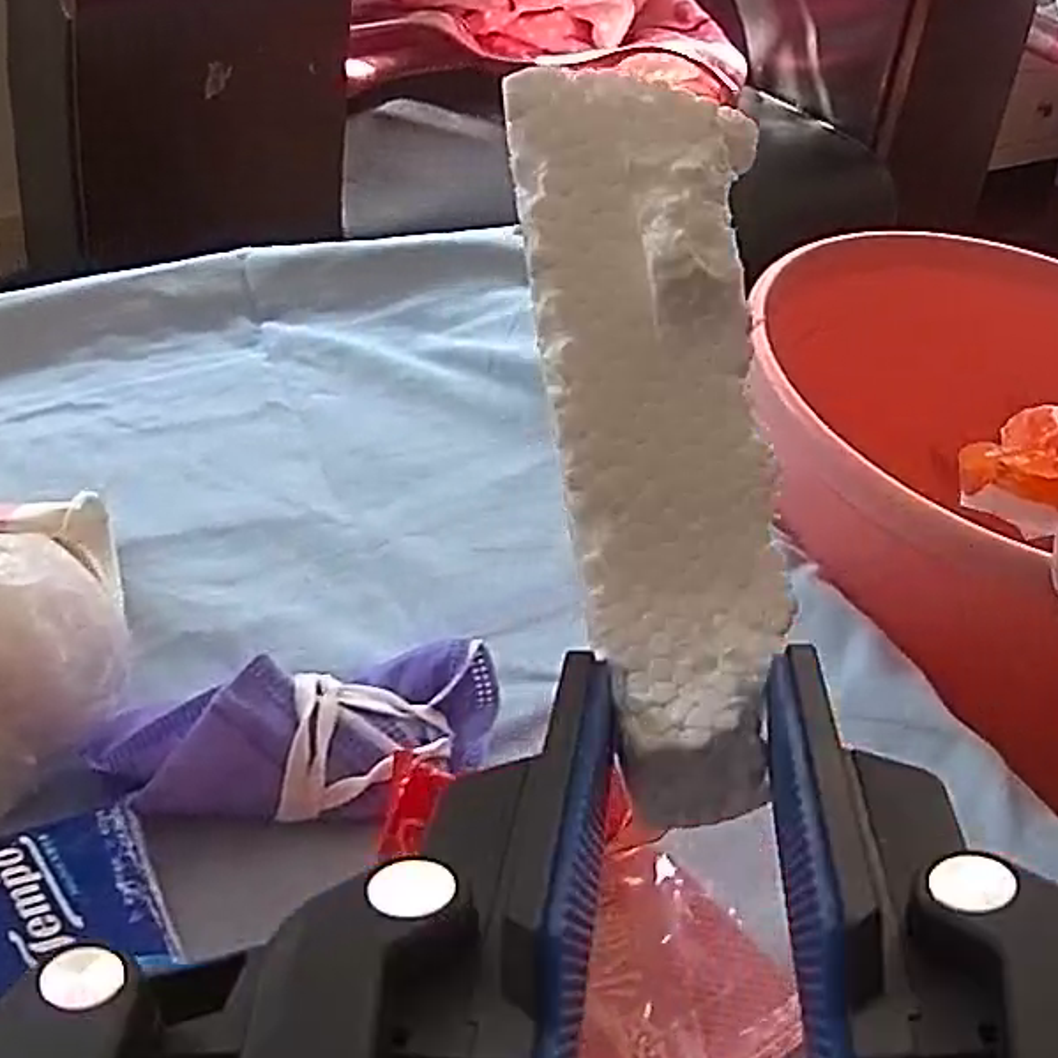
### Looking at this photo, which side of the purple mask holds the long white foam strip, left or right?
right

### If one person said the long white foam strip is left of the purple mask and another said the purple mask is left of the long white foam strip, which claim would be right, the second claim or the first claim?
the second claim

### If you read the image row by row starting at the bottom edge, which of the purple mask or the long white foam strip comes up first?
the purple mask

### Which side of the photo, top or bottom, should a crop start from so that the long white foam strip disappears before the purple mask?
top

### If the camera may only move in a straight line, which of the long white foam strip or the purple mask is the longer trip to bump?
the purple mask

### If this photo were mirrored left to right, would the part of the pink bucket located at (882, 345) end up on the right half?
no

